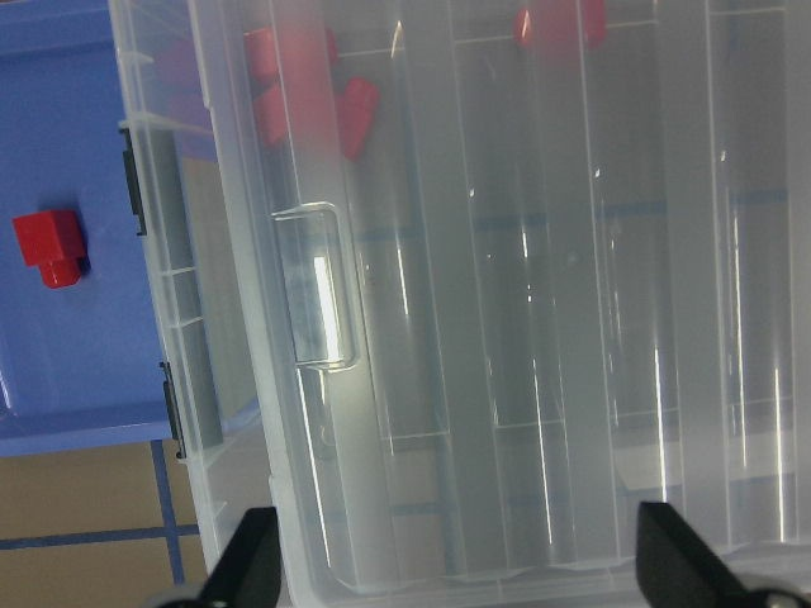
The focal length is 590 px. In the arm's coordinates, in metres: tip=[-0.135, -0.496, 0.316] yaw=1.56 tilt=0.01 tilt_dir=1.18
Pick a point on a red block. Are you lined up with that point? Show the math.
Red block: pixel (48, 234)
Going straight down, the gripper lands at: (424, 333)
Gap right in the picture ~ -0.277 m
Gap up in the picture ~ 0.085 m
Picture right, in the arm's axes = (cos(yaw), sin(yaw)) = (cos(1.56), sin(1.56)) = (0.011, 1.000)
Picture up, in the arm's axes = (-sin(yaw), cos(yaw)) = (-1.000, 0.011)
Move = gap right * picture right + gap up * picture up = -0.277 * (0.011, 1.000) + 0.085 * (-1.000, 0.011) = (-0.088, -0.276) m
Target = tip + move = (-0.135, -0.496) + (-0.088, -0.276) = (-0.223, -0.772) m
Distance to move = sqrt((-0.088)**2 + (-0.276)**2) = 0.290 m
Lined up (within 0.02 m)? 0.290 >= 0.02, so no
